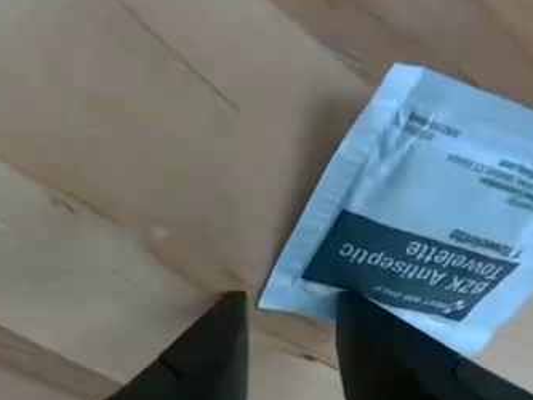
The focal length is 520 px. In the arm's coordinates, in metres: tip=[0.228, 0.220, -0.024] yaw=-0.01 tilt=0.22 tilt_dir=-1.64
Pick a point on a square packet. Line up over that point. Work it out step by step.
Square packet: at (472, 189)
Where the gripper would land: (300, 306)
Offset right in the image ≈ 0.030 m
Offset up in the image ≈ 0.028 m
Image right, in the arm's axes = (cos(yaw), sin(yaw)) = (cos(-0.01), sin(-0.01)) = (1.000, -0.010)
Image up, in the arm's axes = (-sin(yaw), cos(yaw)) = (0.010, 1.000)
Move = offset right × image right + offset up × image up = 0.030 × (1.000, -0.010) + 0.028 × (0.010, 1.000) = (0.030, 0.028) m
Goal = tip + move = (0.228, 0.220) + (0.030, 0.028) = (0.258, 0.248) m
Length of the move = √(0.030² + 0.028²) = 0.041 m
Lined up before moving (within 0.02 m)? 0.041 ≥ 0.02, so no
